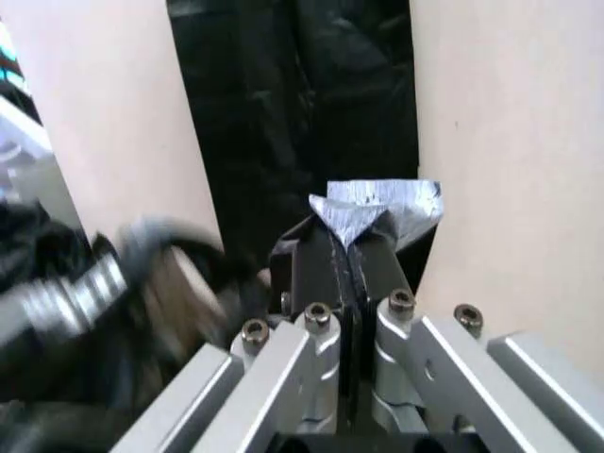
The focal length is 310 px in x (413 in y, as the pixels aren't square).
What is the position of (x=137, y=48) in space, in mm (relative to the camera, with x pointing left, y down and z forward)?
(275, -229, 519)

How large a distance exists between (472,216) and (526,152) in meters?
0.095

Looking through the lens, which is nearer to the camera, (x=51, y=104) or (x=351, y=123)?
(x=351, y=123)

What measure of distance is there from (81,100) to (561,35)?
2.516 ft

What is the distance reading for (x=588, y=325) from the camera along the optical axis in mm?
485

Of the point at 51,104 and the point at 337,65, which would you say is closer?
the point at 337,65

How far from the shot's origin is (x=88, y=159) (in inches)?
24.72

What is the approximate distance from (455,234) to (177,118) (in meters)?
0.493

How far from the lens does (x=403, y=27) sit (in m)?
0.385

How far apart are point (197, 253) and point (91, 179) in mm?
526

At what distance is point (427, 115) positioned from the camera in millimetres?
443

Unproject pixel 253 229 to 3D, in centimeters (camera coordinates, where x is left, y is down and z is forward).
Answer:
(7.6, 0.2, 51.9)

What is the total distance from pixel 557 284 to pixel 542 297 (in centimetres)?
2.6

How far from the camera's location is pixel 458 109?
0.431 metres

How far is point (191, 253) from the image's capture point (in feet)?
0.846

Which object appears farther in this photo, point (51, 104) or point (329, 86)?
point (51, 104)

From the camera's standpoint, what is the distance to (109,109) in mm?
574

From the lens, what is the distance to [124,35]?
0.516 metres

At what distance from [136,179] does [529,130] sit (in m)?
0.673

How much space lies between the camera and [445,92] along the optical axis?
0.428 metres

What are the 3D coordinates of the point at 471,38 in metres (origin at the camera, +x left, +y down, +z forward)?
(-0.227, -0.187, 0.400)
